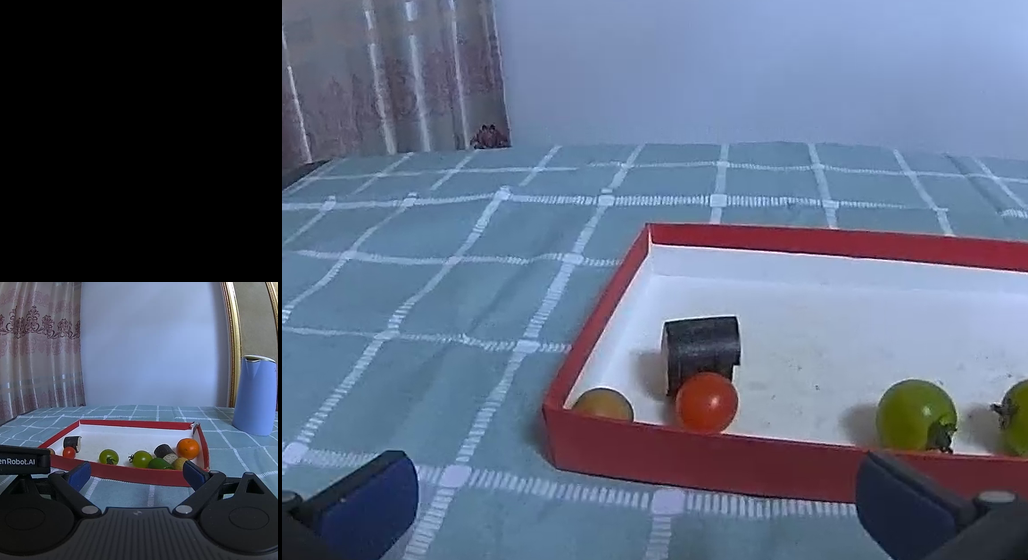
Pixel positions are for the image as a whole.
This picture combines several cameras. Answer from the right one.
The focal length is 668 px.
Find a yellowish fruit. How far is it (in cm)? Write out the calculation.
Position in the image: (603, 403)
Edges: (577, 397), (633, 409)
Apparent size = √((633 - 577)² + (409 - 397)²) = 57 px
True size ≈ 2.3 cm
Distance from the camera = focal length × true size / apparent size = 668 × 2.3 / 57 = 27.0 cm
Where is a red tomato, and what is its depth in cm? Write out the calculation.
Position in the image: (708, 403)
Edges: (674, 402), (737, 402)
Apparent size = 737 - 674 = 63 px
True size ≈ 2.7 cm
Distance from the camera = focal length × true size / apparent size = 668 × 2.7 / 63 = 28.6 cm
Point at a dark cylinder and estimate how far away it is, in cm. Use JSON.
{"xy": [702, 352], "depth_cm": 28.8}
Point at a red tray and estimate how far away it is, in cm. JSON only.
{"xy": [746, 468], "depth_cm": 24.1}
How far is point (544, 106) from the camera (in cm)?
132.9
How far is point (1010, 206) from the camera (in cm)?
50.2
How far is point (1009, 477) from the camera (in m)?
0.211
